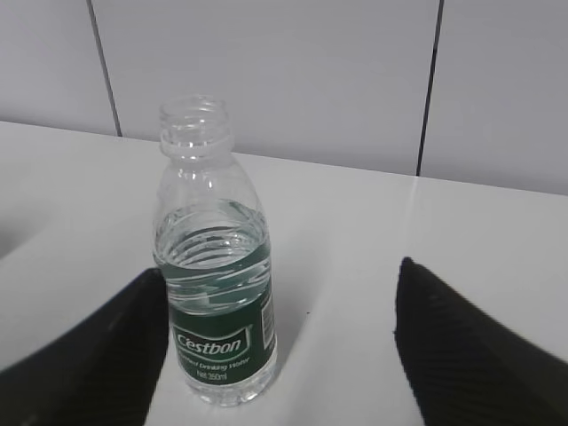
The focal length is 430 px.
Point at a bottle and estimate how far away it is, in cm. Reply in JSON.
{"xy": [215, 294], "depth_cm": 21.0}
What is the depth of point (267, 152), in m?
0.541
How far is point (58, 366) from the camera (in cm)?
7.5
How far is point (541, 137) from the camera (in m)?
0.428
